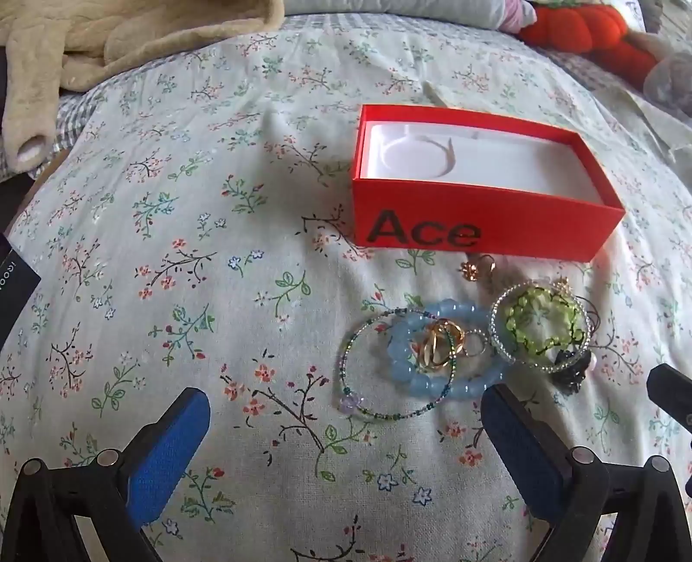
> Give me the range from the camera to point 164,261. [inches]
7.8
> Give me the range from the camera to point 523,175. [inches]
7.4
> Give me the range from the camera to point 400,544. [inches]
4.4
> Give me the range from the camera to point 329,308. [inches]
7.2
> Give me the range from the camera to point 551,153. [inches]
7.6
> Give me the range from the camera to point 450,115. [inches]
7.9
